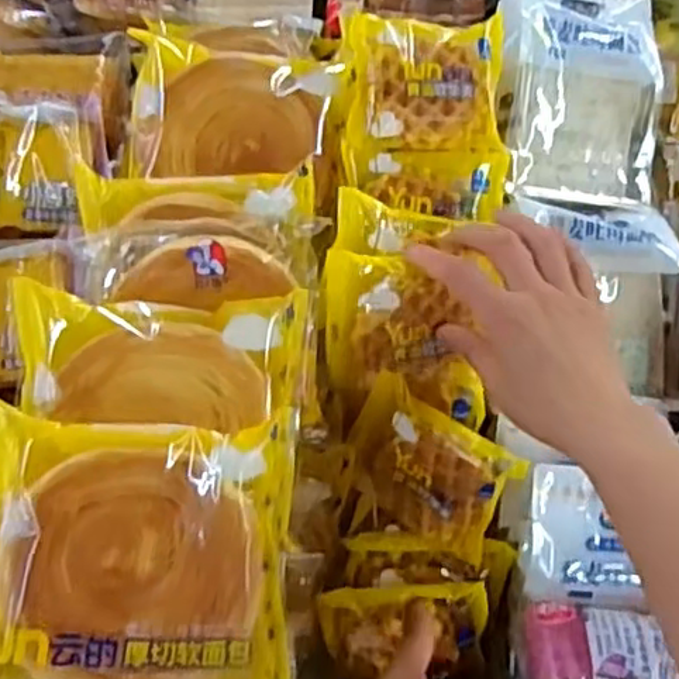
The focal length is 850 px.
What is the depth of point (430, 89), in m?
0.562
